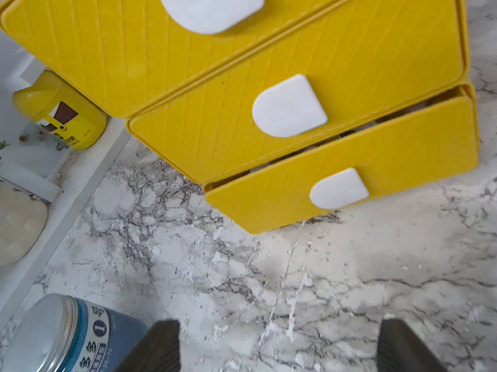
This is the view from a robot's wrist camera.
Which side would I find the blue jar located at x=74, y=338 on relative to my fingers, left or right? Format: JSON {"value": "left"}
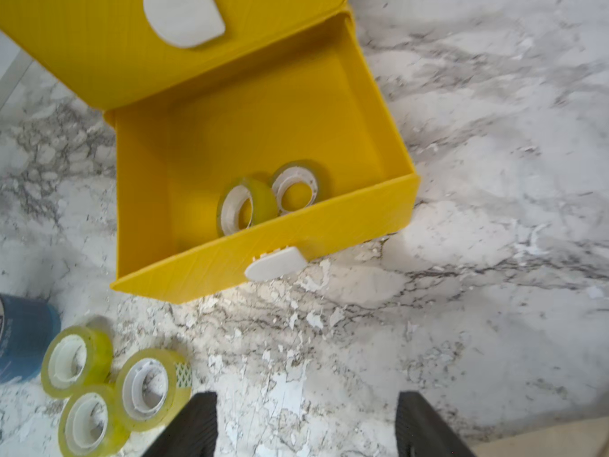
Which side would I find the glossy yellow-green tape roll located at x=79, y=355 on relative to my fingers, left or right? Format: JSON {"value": "left"}
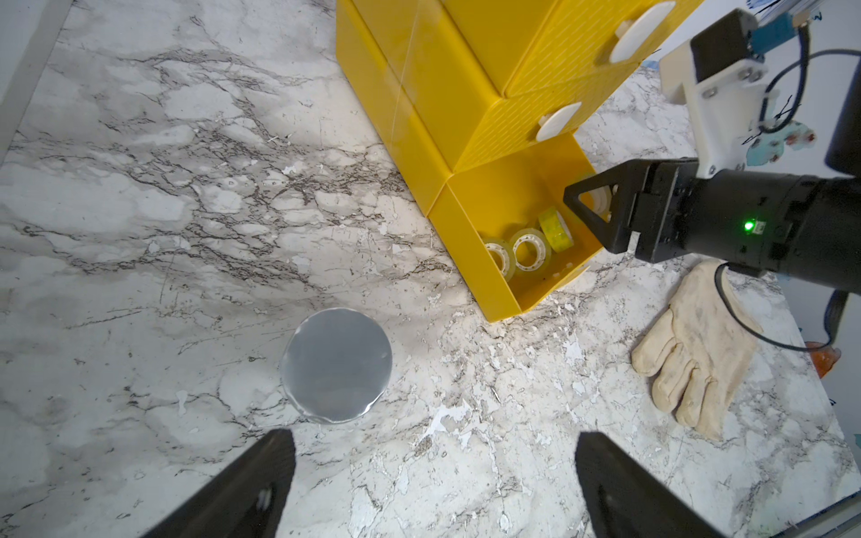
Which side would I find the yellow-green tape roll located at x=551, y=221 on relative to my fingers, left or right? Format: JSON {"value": "right"}
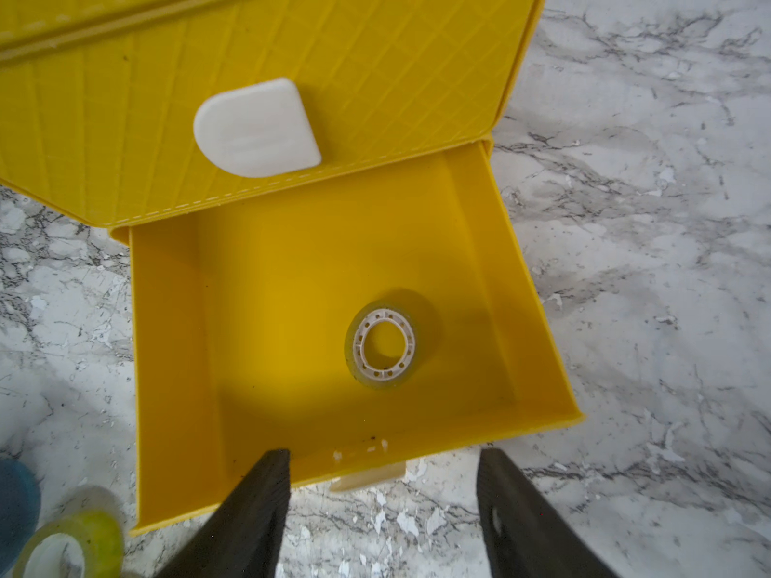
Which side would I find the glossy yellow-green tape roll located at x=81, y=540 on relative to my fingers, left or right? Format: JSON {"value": "left"}
